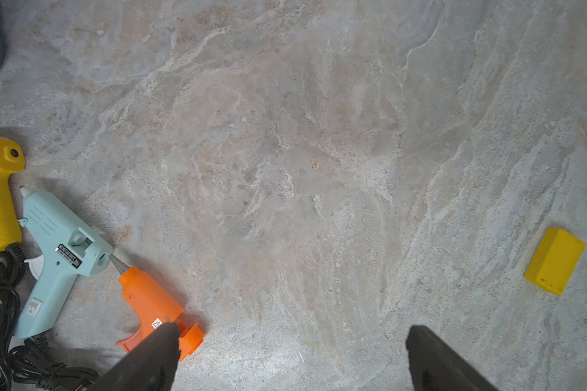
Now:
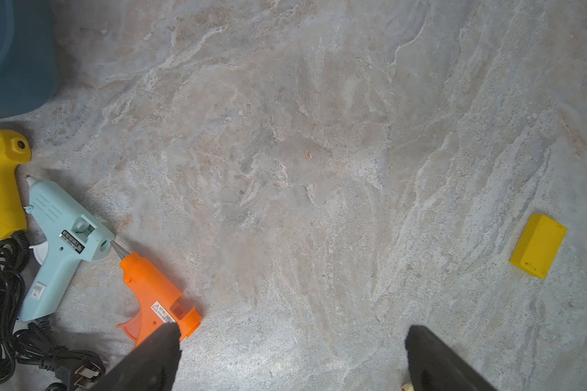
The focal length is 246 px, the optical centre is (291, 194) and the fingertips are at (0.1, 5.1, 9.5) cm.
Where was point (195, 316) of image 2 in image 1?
[197, 333]
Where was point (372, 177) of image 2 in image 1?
[382, 188]
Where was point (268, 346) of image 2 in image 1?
[273, 363]
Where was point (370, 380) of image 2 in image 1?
out of view
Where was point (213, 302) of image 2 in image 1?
[216, 318]
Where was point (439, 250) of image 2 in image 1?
[451, 264]
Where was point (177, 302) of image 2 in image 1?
[179, 318]
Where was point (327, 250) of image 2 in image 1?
[334, 264]
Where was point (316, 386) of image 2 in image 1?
out of view
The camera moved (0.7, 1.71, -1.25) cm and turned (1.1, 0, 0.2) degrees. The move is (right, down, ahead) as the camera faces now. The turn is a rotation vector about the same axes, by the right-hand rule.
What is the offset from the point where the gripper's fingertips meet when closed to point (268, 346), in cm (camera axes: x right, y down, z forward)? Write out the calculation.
Match in image 1: (273, 363)
Lens distortion: small
With the camera's turn undone = (273, 363) rotated by (-1.1, 0, -0.2) degrees = (273, 370)
Parallax in y = 370 - 346 = 24 px
Pixels from centre = 370 - 194 = 176 px
Depth = (focal length · move down - pixels from centre · move ahead) / parallax = (246 · 1.71 - 176 · (-1.25)) / 24 = (420.66 - (-220)) / 24 = 640.66 / 24 = 26.7 cm
Right of the camera ≈ -2.5 cm
Down from the camera ≈ 15.4 cm
From the fingertips = (right, down, depth) - fingertips = (-2.5, 15.4, 26.7) - (0.1, 5.1, 9.5) = (-2.6, 10.3, 17.2) cm
Between the fingers? no
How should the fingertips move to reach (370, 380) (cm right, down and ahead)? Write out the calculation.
Match in image 1: out of view, so can't triangulate
Depth by eye ≈ 27.3 cm
Right of the camera ≈ 8.8 cm
Down from the camera ≈ 19.3 cm
From the fingertips = (right, down, depth) - fingertips = (8.8, 19.3, 27.3) - (0.1, 5.1, 9.5) = (8.7, 14.2, 17.8) cm
Between the fingers? no
